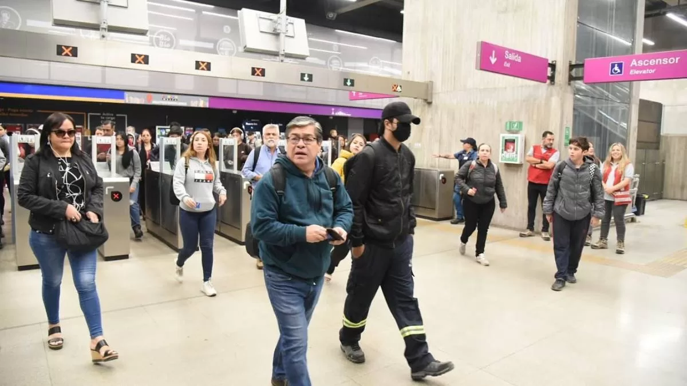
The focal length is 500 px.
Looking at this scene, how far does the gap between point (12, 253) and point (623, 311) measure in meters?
6.78

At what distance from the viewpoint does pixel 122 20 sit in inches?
252

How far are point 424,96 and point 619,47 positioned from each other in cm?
366

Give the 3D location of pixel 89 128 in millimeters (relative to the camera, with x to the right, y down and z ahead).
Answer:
(-7064, -1796, 13742)

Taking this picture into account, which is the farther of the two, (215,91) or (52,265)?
(215,91)

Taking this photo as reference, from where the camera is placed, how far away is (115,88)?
13.2 m

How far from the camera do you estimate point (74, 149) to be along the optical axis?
10.3 feet

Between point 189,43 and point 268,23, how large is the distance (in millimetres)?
8228

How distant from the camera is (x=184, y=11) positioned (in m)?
14.6

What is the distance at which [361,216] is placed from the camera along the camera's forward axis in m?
2.92

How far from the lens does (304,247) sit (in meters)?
2.24

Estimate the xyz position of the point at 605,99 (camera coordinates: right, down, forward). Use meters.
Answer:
(4.70, -1.69, 8.89)

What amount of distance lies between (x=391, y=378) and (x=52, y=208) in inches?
88.3

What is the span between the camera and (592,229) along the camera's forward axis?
796 cm

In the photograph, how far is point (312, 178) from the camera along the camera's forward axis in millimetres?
2322

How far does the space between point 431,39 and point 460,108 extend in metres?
1.58

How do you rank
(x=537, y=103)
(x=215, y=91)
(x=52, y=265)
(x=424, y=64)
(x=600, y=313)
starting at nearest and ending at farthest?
1. (x=52, y=265)
2. (x=600, y=313)
3. (x=537, y=103)
4. (x=424, y=64)
5. (x=215, y=91)

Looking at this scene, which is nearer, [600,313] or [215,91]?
[600,313]

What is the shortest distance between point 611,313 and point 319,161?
335 cm

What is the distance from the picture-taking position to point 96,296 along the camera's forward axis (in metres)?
3.11

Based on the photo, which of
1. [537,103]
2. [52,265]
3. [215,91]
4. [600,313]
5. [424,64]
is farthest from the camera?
[215,91]

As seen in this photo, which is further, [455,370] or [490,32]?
[490,32]

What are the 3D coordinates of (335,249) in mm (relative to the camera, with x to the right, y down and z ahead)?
(-46, 337, 2975)
